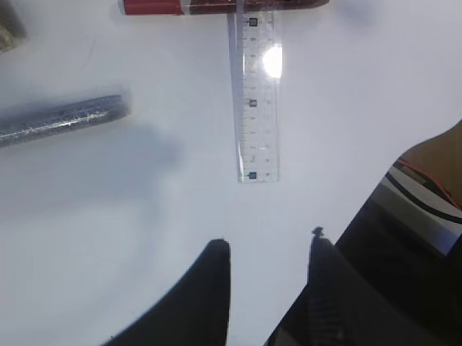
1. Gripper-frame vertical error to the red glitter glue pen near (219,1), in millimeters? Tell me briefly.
Go 76 mm up.
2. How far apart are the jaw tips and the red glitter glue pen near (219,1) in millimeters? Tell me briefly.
About 180 mm from the red glitter glue pen near (219,1).
